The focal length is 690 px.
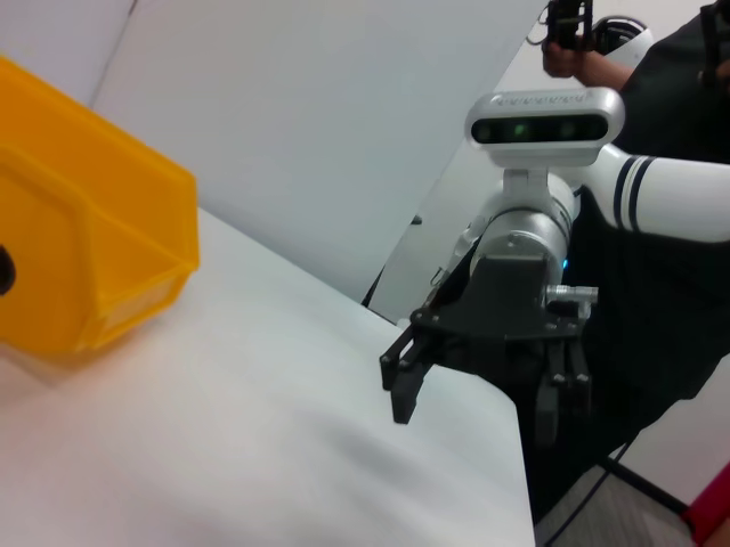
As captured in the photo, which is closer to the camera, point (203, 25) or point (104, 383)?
point (104, 383)

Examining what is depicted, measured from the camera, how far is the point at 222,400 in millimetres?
496

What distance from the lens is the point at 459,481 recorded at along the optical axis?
0.574 m

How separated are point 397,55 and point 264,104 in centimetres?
16.1

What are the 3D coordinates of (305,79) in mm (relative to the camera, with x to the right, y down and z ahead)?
(-59, -224, 789)

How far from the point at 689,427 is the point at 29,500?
2.573 meters

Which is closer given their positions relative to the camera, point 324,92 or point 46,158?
point 46,158

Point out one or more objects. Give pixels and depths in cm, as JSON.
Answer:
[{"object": "yellow bin", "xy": [79, 267], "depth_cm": 39.4}]

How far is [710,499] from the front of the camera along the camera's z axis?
2524 millimetres

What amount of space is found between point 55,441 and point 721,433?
259.4 centimetres

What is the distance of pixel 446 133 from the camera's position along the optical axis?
0.804 m

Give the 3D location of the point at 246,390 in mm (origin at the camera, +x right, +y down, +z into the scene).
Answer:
(-83, 86, 524)

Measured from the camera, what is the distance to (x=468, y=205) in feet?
8.203

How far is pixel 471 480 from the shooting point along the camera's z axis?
0.587 metres

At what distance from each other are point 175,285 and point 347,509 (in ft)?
0.650

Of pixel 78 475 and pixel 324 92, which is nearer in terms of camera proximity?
pixel 78 475

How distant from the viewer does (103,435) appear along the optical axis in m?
0.403

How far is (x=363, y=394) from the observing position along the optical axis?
2.021 ft
